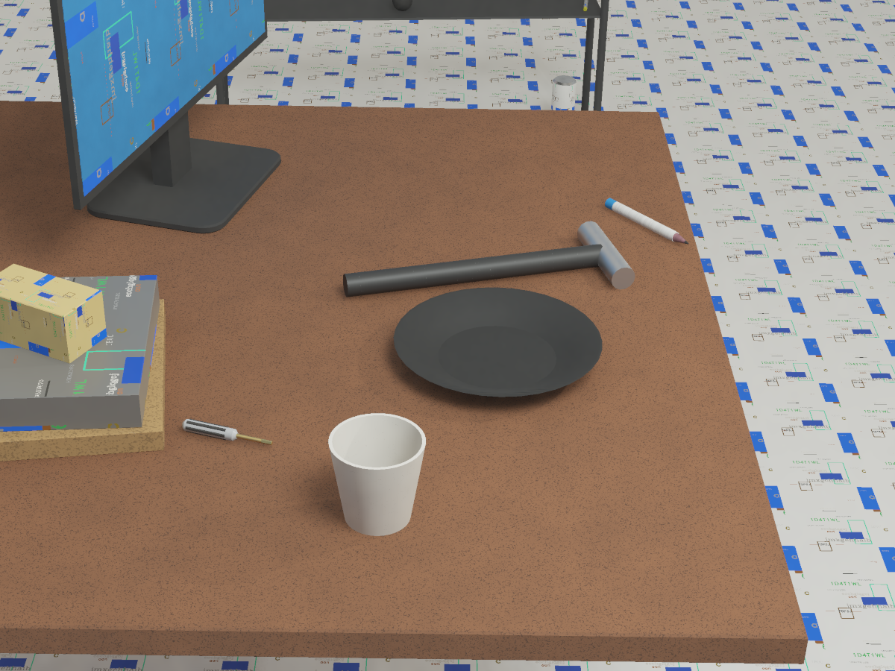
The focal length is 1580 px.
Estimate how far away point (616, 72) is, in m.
3.98
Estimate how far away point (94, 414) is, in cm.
141.1
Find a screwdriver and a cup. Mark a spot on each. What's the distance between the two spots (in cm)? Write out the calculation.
Screwdriver: pixel (218, 431), depth: about 144.1 cm
Cup: pixel (377, 488), depth: about 129.5 cm
Difference in the image plane: about 15.6 cm
Depth difference = 144.1 - 129.5 = 14.6 cm
Total distance = sqrt(difference in the image plane^2 + depth difference^2) = sqrt(15.6^2 + 14.6^2) = 21.4 cm
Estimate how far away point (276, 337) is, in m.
1.60
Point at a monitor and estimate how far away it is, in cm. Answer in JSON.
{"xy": [147, 102], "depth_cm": 173.8}
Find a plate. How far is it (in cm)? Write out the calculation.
Pixel: (497, 341)
Edge pixels: (394, 341), (601, 341)
Span in pixels = 601 - 394 = 207 px
Physical span: about 20.4 cm
Distance from the camera = focal length * physical span / span in pixels = 1580 * 20.4 / 207 = 155.7 cm
